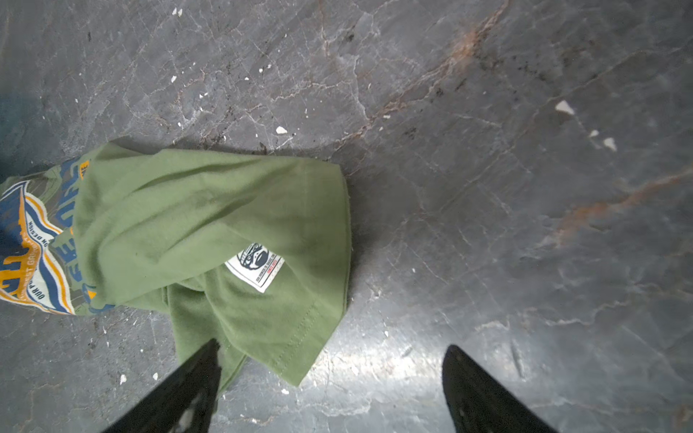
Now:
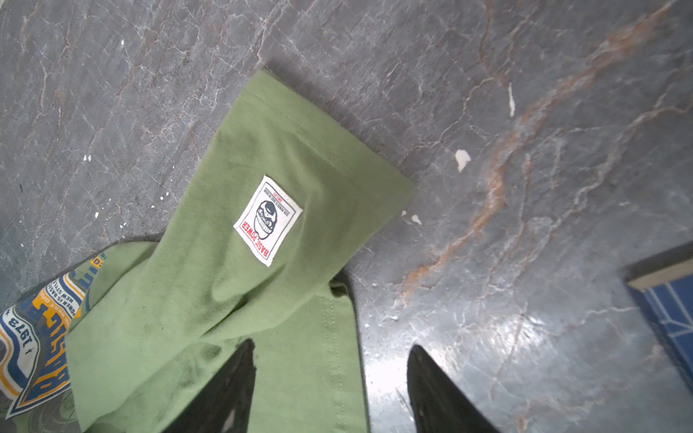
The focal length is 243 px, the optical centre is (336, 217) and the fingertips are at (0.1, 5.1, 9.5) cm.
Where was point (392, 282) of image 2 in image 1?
[548, 215]
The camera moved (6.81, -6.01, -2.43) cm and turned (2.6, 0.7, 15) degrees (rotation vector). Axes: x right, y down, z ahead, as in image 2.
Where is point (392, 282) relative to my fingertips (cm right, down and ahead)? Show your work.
In image 1: (548, 215)
Lens distortion: small
Corrected for the turn = (548, 215) rotated by (-2.6, -0.7, -15) degrees = (536, 172)
Shift in x = 536 - 392 = 144 px
Pixels from centre = 536 - 336 = 200 px
Depth = (focal length * move right - pixels from centre * move ahead) / shift = (243 * 6.81 - 200 * (-2.43)) / 144 = (1654.83 - (-486)) / 144 = 2140.83 / 144 = 14.9 cm
Right of the camera ~ 3.4 cm
Down from the camera ~ 3.8 cm
Offset = (right, down, depth) - fingertips = (3.4, 3.8, 14.9) - (0.1, 5.1, 9.5) = (3.3, -1.3, 5.4) cm
Would the fingertips close on that exact spot? no
